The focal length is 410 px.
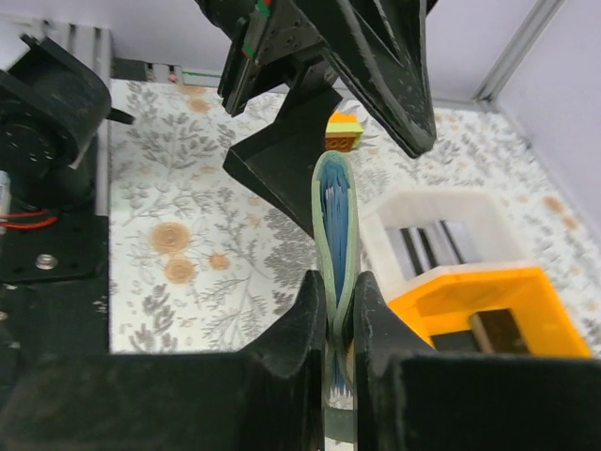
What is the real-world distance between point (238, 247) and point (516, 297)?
325mm

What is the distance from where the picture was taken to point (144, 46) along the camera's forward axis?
64.1 cm

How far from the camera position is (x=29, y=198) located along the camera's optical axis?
0.392m

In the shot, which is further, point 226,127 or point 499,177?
point 499,177

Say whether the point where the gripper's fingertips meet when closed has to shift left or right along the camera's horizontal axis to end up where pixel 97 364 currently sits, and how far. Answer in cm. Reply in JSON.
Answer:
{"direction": "left", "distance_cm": 3.1}

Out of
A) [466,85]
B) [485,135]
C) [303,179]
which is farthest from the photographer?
[466,85]

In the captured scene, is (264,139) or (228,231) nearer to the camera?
(264,139)

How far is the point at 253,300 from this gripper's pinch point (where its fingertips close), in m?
0.278

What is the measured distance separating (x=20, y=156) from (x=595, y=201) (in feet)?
2.585

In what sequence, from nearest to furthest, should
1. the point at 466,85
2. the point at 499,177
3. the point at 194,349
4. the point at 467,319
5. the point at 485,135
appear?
the point at 194,349 → the point at 467,319 → the point at 499,177 → the point at 485,135 → the point at 466,85

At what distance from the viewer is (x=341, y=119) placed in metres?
0.581

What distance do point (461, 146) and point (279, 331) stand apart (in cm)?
67.9

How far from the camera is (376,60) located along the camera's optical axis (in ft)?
0.511

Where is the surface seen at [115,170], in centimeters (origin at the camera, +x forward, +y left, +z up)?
(47.1, 20.2, 6.1)

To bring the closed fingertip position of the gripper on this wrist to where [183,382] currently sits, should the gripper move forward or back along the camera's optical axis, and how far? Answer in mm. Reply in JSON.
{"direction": "back", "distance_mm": 116}

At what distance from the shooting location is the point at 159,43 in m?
0.646

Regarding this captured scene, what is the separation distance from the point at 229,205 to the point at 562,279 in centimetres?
47.4

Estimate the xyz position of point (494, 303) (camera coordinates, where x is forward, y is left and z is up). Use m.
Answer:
(0.461, -0.231, -0.094)

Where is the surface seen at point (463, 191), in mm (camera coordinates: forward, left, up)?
(481, -200, 42)

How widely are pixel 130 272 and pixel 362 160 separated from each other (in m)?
0.343

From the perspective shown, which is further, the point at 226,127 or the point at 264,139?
the point at 226,127

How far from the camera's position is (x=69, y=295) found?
1.229ft

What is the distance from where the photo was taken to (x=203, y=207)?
0.468 m

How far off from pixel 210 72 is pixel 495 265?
1.678 feet

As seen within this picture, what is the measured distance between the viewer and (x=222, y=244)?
0.444 meters

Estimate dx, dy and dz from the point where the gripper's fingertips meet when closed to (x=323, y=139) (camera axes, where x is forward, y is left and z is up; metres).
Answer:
(0.112, 0.000, 0.075)

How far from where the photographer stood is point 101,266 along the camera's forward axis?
397 mm
